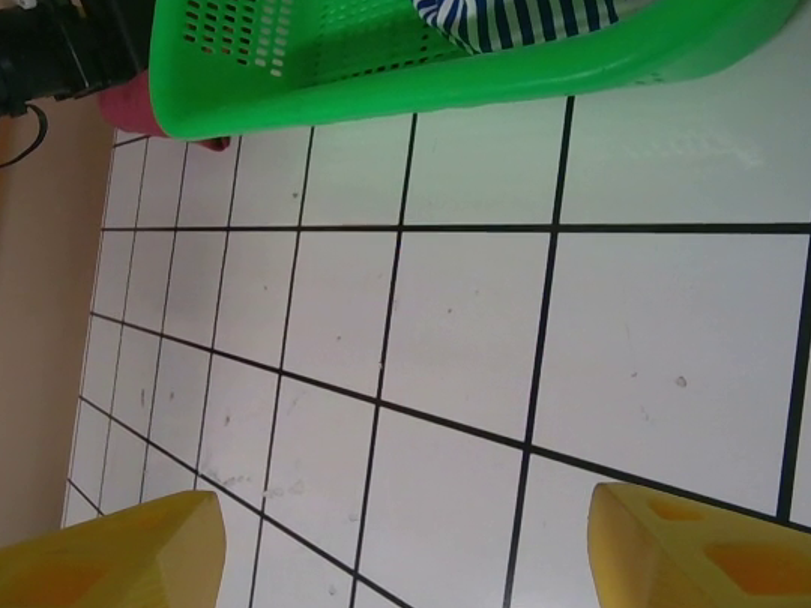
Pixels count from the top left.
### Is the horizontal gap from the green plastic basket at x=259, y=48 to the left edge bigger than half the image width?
no

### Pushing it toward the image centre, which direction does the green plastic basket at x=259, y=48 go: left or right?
right

